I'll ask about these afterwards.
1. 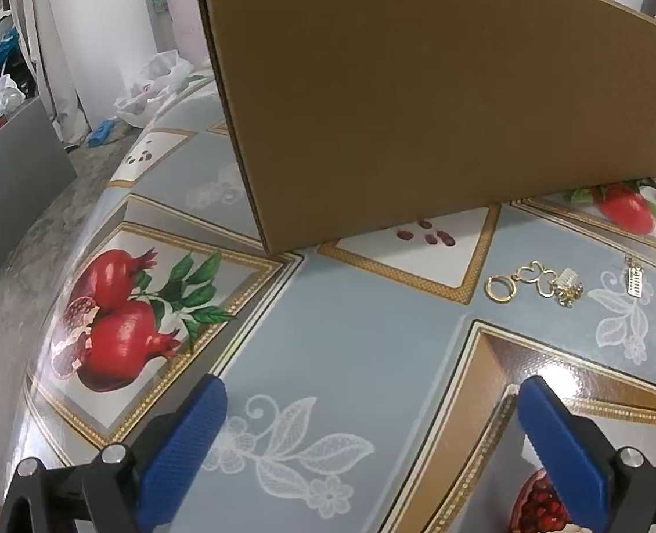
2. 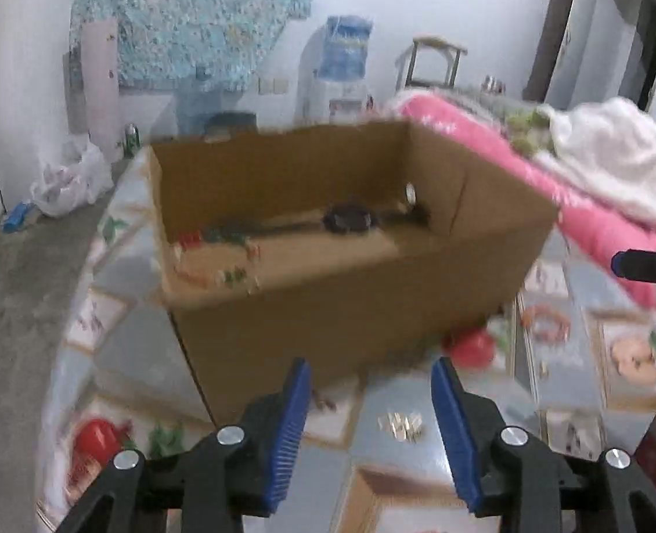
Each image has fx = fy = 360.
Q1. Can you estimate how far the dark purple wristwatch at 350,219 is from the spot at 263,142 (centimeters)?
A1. 12.3 cm.

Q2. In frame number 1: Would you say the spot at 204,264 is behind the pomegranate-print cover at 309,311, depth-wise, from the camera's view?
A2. Yes.

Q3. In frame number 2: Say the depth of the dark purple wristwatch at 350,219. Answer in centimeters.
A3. 38.1 cm.

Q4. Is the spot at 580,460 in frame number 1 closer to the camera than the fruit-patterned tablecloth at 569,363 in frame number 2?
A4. Yes.

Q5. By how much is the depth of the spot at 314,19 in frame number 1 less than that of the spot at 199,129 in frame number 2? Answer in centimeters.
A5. 166.1 cm.

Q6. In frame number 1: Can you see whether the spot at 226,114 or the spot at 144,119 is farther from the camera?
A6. The spot at 144,119.

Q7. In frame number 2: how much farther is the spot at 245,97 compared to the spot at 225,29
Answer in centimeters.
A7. 29.4 cm.

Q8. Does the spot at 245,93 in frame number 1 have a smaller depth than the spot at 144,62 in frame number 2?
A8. Yes.

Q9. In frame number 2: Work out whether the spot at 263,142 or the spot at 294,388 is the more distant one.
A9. The spot at 263,142.

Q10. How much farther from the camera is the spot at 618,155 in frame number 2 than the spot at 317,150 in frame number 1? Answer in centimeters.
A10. 37.0 cm.

